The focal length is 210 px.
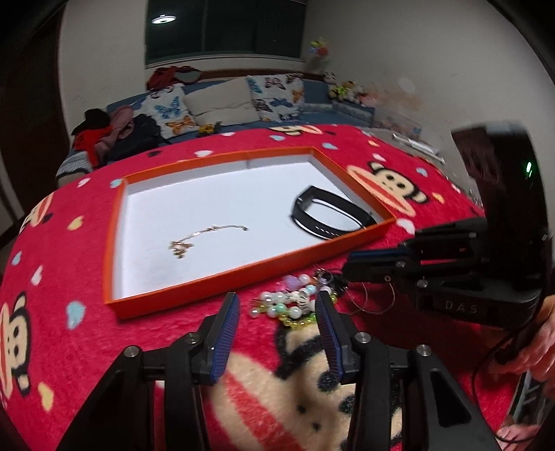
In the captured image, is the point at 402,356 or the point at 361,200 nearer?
the point at 402,356

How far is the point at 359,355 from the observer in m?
0.07

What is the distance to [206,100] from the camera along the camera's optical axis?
1329 mm

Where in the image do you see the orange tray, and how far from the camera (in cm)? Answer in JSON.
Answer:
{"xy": [243, 278], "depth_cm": 16.2}

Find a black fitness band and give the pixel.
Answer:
[330, 215]

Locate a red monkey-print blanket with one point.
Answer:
(87, 278)

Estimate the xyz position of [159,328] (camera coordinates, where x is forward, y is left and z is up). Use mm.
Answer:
(138, 94, -69)

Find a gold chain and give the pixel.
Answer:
(180, 248)

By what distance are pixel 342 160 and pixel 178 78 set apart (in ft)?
5.70

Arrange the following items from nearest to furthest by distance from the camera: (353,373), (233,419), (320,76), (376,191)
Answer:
(353,373)
(233,419)
(376,191)
(320,76)

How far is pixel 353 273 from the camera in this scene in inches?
6.11

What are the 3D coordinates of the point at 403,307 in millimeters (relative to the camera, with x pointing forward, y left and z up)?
(171, -119, -63)

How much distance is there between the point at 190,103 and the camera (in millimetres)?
1286

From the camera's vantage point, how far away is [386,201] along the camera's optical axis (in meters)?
0.30

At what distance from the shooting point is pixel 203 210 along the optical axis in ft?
0.76

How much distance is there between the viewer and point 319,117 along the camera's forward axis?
5.888 feet

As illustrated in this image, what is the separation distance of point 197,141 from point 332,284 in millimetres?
384

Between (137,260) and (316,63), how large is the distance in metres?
3.02

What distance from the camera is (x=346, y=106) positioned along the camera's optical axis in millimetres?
1818

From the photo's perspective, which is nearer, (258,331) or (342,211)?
(258,331)

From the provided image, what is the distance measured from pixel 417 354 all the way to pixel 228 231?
0.634 feet
